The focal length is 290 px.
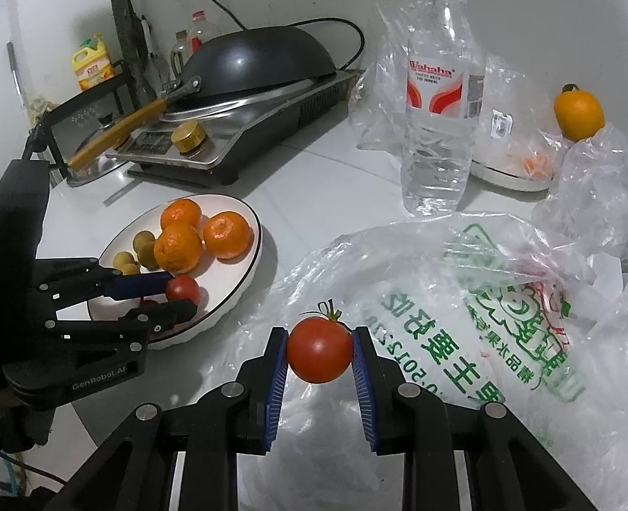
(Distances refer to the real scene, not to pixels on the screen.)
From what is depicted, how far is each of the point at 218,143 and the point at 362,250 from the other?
0.678 ft

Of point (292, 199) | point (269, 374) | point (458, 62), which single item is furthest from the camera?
point (292, 199)

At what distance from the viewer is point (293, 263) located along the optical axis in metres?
0.249

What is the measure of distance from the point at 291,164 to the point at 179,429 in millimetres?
359

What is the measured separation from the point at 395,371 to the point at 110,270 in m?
0.204

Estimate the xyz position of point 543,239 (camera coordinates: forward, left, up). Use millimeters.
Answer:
(159, -164, 12)

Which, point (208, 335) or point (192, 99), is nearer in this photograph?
point (208, 335)

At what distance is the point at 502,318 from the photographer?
0.185 metres

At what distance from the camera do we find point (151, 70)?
2.503ft

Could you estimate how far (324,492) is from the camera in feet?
0.394

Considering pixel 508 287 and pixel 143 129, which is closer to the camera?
pixel 508 287

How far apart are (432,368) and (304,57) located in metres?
0.465

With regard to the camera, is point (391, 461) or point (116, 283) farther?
point (116, 283)

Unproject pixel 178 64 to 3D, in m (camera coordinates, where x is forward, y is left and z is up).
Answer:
(0.635, 0.394, 0.551)

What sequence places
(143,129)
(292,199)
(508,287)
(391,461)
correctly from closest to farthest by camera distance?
(391,461), (508,287), (292,199), (143,129)

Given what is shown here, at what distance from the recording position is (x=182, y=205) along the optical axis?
25.2 centimetres

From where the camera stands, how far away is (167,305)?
176 millimetres

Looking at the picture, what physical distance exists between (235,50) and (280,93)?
12.0 cm

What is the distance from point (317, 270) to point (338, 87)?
1.409 ft

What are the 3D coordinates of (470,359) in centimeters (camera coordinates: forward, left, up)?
(16.7, -10.7, -7.1)

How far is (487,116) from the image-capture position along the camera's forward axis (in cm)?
26.4

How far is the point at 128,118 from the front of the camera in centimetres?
34.0

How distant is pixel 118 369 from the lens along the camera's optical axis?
0.113 meters
